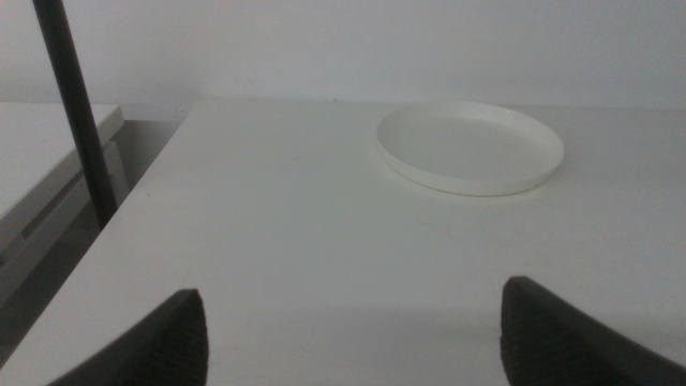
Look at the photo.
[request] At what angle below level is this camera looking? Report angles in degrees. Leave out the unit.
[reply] 32
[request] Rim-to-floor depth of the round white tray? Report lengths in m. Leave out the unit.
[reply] 0.016
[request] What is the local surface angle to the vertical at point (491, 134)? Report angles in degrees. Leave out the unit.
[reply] 88
